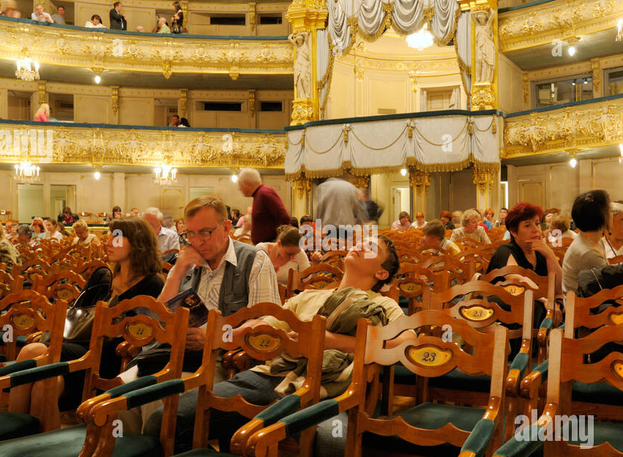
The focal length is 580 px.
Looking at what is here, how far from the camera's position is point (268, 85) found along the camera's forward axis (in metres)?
18.5

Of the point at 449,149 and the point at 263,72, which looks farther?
the point at 263,72

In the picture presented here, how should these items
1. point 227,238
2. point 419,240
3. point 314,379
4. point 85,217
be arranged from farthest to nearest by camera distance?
point 85,217, point 419,240, point 227,238, point 314,379

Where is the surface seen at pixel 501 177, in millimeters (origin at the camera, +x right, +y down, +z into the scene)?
(4737, -1257, 14391)

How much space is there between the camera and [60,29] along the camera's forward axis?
16130 mm

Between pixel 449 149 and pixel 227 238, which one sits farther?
pixel 449 149

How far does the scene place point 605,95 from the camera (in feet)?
45.8

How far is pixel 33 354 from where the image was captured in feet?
8.36

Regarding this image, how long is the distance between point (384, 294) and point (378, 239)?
79cm

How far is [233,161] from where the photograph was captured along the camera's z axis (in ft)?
54.6

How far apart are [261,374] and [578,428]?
118cm

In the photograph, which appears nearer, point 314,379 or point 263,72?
point 314,379

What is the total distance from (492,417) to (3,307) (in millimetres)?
2278

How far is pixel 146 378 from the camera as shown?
79.1 inches

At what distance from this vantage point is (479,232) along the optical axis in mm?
6748

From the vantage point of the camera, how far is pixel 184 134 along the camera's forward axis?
1658cm

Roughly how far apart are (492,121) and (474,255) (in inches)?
362

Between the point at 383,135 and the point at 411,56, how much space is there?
4.97 meters

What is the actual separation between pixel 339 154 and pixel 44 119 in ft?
26.1

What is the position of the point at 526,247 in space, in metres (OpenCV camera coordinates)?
(1.34, 0.12, 3.54)

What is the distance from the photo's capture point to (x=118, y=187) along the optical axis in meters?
16.8

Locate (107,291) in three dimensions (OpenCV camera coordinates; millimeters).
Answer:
(-1039, 327, 2992)

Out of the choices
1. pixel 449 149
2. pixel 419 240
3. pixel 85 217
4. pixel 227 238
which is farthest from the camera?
pixel 85 217
